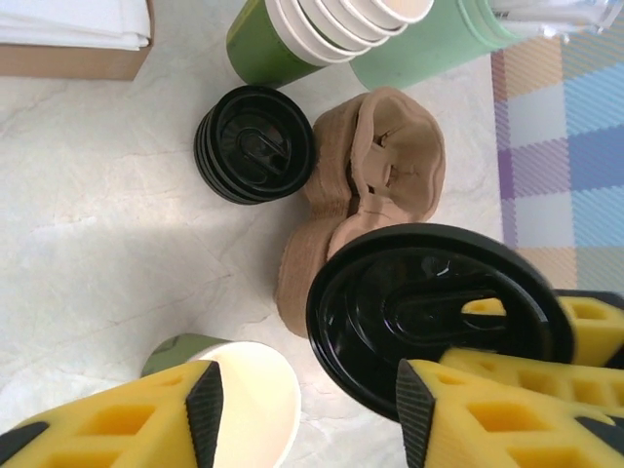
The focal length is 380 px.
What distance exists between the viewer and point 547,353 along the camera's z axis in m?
0.12

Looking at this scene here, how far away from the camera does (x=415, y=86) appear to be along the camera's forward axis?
1.638 feet

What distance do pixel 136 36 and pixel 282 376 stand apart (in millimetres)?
236

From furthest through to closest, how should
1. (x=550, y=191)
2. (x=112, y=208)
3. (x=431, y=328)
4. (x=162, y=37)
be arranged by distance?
(x=550, y=191) > (x=162, y=37) > (x=112, y=208) > (x=431, y=328)

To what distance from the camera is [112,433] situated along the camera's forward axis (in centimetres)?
6.9

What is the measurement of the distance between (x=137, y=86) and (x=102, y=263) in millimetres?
140

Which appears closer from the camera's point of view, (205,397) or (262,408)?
(205,397)

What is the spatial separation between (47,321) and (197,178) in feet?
0.49

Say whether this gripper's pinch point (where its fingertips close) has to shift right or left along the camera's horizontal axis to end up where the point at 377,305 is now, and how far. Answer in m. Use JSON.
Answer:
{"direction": "right", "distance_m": 0.027}

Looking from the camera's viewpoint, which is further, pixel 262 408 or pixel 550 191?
pixel 550 191

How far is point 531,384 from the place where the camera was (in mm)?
118

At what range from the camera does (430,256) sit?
0.13 meters

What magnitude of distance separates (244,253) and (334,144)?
0.411ft

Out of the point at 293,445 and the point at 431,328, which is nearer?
the point at 431,328

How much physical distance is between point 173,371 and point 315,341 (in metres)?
0.08

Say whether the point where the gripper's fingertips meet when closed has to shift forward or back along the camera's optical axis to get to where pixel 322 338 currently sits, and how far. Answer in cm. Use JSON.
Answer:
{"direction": "forward", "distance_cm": 5.8}

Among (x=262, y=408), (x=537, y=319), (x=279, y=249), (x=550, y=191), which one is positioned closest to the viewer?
(x=537, y=319)

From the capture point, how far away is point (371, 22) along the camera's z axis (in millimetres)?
226

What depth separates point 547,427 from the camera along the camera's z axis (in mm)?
60

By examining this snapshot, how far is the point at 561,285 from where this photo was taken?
24.47 inches

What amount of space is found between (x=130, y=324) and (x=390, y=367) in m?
0.21

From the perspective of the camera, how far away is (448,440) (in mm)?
63

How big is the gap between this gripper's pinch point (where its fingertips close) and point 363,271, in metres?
0.06

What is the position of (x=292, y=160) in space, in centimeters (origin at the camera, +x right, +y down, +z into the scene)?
(-1.1, -6.2, 31.8)

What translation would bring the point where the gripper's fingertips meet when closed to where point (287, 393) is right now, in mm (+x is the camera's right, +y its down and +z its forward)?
(-13, 66, 152)

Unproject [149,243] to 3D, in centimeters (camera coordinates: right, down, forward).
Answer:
(-12.2, 0.6, 29.8)

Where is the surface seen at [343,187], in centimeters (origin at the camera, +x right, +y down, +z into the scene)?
(2.9, -3.8, 30.3)
